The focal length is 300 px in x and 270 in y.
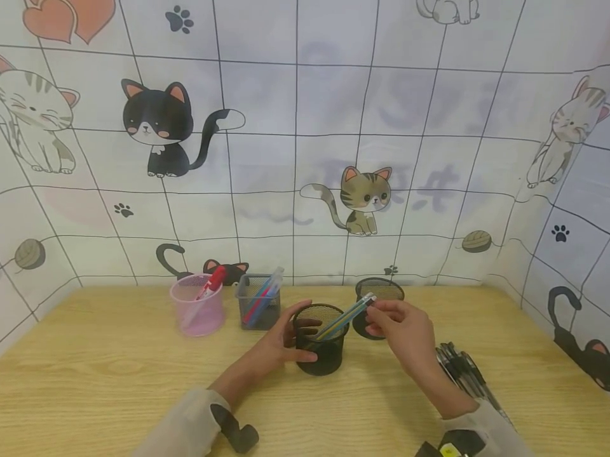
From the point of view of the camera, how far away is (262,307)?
583 millimetres

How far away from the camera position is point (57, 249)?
626 millimetres

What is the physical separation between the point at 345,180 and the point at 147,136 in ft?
1.17

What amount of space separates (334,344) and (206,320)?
0.25 m

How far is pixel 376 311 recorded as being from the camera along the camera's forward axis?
440 mm

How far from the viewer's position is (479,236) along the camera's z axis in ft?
2.15

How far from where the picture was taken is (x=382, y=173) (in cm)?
58.6

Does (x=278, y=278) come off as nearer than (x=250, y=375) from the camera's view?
No

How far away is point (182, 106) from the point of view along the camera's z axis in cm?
49.0

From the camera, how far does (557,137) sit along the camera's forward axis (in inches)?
19.09

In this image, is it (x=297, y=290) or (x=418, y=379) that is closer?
(x=418, y=379)

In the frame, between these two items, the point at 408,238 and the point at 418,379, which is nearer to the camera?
the point at 418,379

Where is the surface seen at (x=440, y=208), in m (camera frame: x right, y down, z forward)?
(0.290, -0.047, 0.636)

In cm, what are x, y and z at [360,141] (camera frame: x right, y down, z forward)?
(10.2, -17.9, 55.6)

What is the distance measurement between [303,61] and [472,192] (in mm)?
426

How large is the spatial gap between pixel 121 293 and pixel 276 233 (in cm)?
37.0

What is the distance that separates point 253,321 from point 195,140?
378 mm

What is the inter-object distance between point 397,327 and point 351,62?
447 millimetres

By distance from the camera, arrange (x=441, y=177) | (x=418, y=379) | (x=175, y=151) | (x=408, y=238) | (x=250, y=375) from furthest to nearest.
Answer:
(x=408, y=238) → (x=441, y=177) → (x=175, y=151) → (x=250, y=375) → (x=418, y=379)

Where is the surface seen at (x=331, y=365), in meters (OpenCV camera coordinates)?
(0.044, 0.255, 0.504)

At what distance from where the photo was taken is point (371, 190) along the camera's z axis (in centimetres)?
60.3

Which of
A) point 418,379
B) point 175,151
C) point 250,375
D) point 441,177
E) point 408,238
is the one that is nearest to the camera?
point 418,379

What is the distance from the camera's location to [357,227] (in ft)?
2.13
